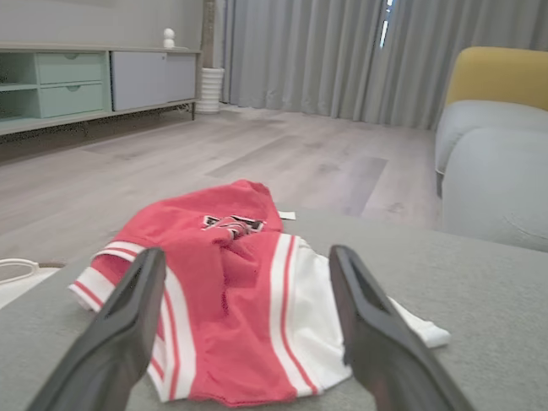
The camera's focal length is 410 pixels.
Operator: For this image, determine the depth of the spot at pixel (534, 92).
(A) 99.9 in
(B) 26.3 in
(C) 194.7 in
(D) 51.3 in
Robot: (A)
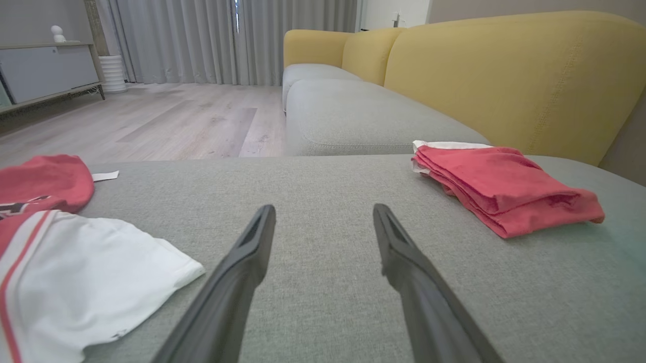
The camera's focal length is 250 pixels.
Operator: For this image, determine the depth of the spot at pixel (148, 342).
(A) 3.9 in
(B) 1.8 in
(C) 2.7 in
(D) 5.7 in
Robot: (D)
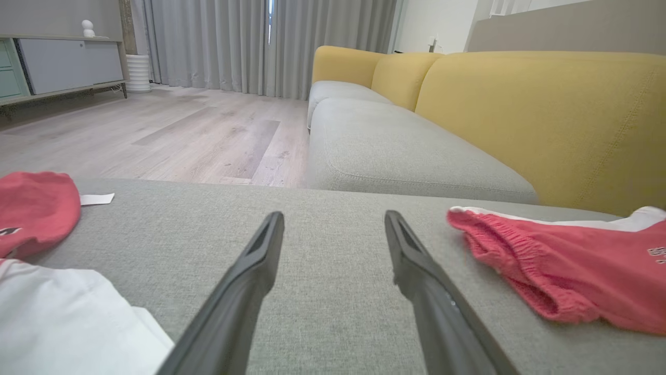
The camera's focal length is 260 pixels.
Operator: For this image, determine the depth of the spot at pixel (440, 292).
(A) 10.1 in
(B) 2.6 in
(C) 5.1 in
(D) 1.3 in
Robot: (B)
